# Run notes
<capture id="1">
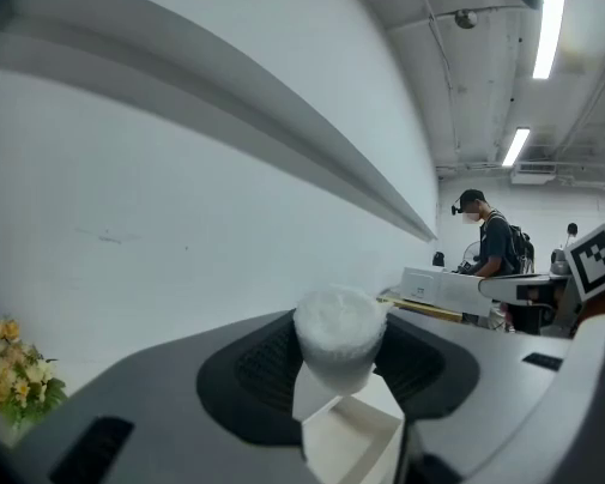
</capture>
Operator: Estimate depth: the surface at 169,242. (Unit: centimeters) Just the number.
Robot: 38.2
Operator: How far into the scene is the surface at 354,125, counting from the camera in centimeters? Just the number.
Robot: 58.3
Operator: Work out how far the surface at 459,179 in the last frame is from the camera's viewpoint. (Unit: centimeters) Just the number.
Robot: 330.9
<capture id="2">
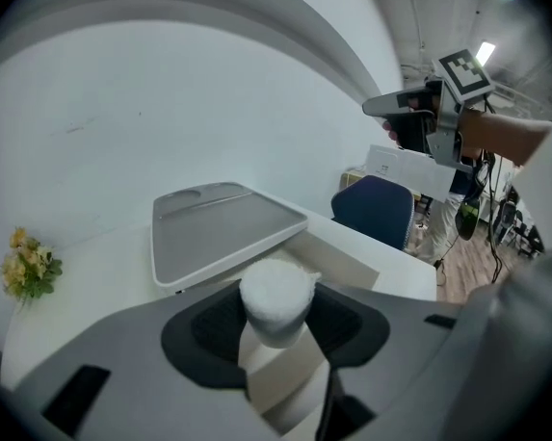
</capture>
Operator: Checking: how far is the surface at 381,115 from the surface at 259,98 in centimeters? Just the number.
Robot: 43.1
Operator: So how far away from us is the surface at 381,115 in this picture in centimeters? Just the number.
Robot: 15.8
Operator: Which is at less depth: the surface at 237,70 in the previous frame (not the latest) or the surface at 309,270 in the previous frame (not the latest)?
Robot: surface at 237,70 in the previous frame (not the latest)
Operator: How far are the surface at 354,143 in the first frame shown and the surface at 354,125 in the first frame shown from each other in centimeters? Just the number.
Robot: 7.7
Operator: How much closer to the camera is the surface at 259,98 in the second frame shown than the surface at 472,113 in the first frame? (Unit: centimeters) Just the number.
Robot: 115.5
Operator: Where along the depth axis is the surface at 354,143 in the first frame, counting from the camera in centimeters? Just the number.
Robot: 59.1
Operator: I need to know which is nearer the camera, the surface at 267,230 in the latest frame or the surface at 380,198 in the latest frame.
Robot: surface at 267,230 in the latest frame
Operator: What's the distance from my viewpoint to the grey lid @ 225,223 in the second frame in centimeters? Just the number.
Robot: 18.6
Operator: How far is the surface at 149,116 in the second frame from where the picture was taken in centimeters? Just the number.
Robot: 23.4
